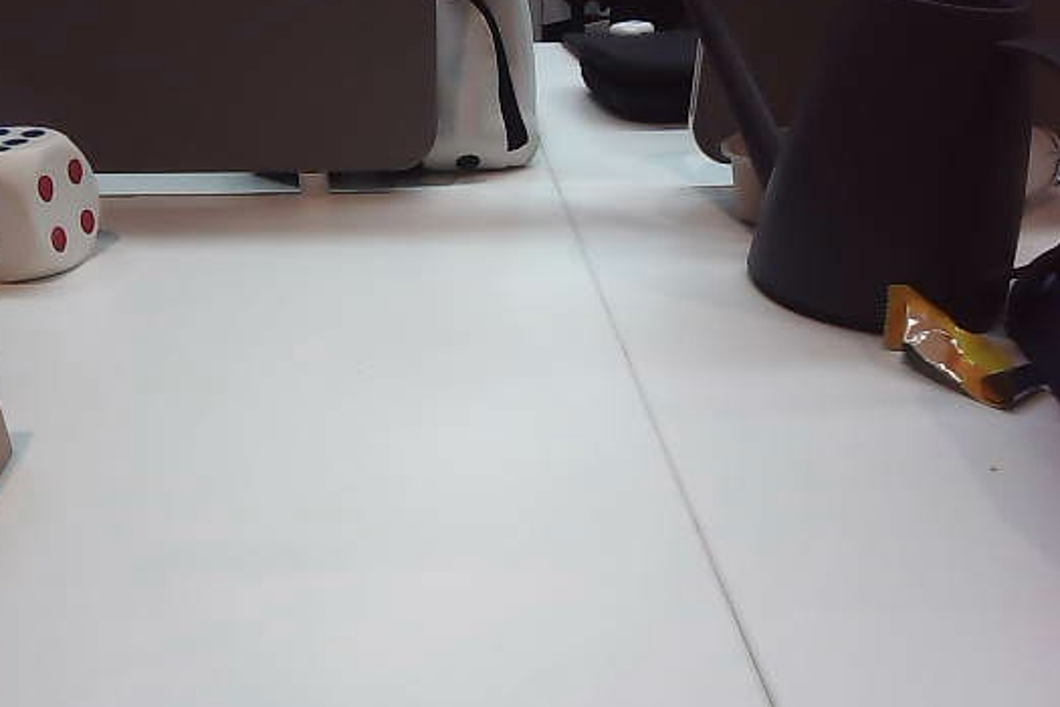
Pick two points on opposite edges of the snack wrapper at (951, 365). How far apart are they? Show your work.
True size ~ 3.3 cm
Opposite edges: (941, 385), (970, 331)
Size in pixels = sqrt((970 - 941)**2 + (385 - 331)**2) = 61 px
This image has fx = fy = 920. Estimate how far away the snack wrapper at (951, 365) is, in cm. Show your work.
Distance = focal length * true size / size in pixels = 920 * 3.3 / 61 = 49.8 cm
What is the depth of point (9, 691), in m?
0.295
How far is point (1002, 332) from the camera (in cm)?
50.7
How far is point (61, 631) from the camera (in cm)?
31.9
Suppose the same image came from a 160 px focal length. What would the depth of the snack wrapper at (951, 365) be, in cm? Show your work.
Distance = focal length * true size / size in pixels = 160 * 3.3 / 61 = 8.7 cm
